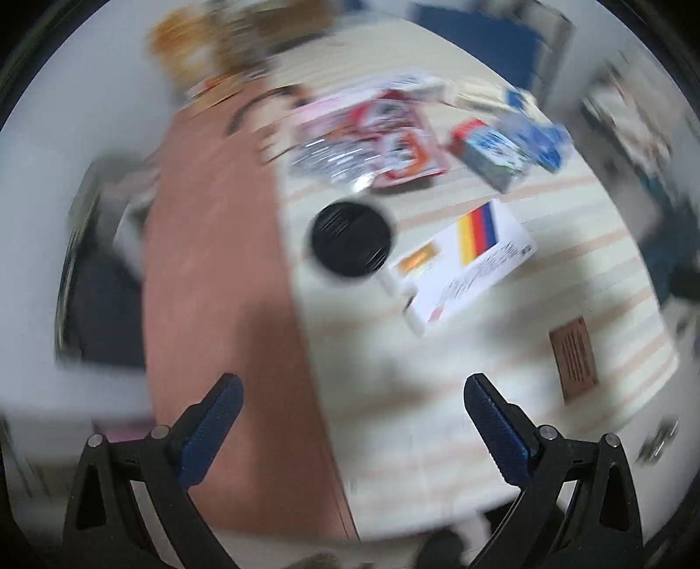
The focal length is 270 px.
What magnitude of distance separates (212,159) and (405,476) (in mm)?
534

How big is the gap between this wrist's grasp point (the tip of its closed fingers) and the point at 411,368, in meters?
0.105

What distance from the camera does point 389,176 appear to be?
0.905 ft

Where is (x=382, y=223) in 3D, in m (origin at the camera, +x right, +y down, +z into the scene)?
(0.030, -0.074, 0.263)

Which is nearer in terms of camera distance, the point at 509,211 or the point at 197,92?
the point at 509,211

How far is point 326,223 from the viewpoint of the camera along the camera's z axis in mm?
279

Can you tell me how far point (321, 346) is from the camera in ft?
0.798

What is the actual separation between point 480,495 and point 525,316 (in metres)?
0.169

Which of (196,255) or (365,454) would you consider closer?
(365,454)

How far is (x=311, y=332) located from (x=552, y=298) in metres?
0.236

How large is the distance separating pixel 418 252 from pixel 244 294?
18.8 cm

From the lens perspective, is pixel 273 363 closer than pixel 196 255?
Yes

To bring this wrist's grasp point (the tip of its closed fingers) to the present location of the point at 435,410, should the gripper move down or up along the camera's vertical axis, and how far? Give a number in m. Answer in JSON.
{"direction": "down", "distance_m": 0.061}

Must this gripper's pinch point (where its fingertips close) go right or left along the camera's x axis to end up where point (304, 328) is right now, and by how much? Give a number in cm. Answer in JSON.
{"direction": "left", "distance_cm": 4.5}

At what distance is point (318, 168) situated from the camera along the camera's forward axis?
0.314 m

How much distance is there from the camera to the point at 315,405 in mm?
227

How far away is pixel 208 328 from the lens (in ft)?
0.911

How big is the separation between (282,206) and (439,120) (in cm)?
25.0

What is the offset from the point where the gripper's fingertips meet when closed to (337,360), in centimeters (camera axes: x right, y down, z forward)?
(-1.3, 2.2, 10.5)

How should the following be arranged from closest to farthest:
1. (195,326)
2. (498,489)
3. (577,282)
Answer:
(498,489)
(577,282)
(195,326)

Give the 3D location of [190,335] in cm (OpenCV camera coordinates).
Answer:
(-19.6, 4.7, 28.1)

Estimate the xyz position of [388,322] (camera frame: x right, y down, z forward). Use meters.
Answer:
(0.032, 0.023, 0.236)

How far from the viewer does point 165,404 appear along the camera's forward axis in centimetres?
26.2

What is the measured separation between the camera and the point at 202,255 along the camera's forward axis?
315 millimetres

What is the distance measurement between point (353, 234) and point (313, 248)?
0.043 m

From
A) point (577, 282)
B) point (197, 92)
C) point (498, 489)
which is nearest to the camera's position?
point (498, 489)

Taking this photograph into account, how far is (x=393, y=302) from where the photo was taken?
24.0 cm
